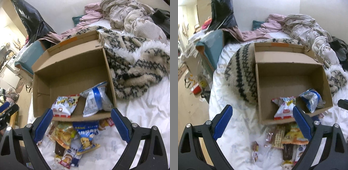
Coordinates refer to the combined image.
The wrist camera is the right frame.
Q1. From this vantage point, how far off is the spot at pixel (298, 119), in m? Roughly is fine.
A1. 0.09

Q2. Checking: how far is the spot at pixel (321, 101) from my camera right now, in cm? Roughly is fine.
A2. 26

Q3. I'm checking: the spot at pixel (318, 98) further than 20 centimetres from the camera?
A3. Yes.

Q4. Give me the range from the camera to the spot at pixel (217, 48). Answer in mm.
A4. 496

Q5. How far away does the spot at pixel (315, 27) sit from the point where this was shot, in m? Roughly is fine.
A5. 0.68

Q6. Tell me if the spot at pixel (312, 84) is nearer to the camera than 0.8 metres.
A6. Yes.

